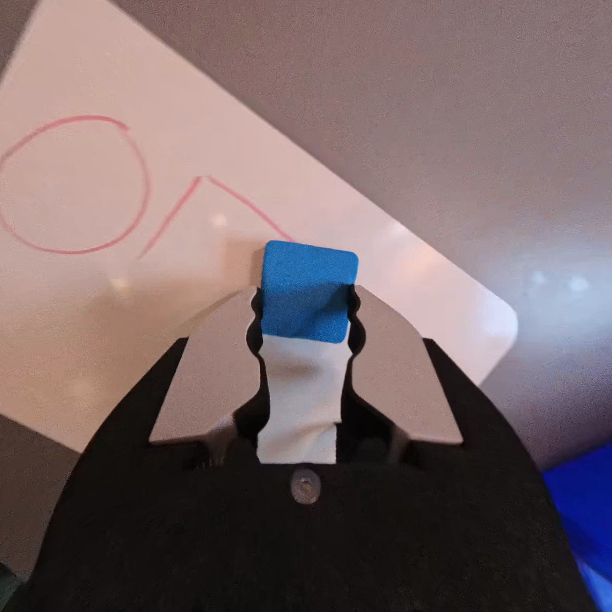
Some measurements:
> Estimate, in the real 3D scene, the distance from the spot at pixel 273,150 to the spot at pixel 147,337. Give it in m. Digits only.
0.133
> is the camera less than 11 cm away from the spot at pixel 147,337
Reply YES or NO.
NO
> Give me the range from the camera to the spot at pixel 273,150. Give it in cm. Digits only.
14.4
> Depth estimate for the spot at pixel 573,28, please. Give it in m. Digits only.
0.140
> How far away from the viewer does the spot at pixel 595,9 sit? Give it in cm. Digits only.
13.9
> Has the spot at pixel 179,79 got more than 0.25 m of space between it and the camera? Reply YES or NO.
NO
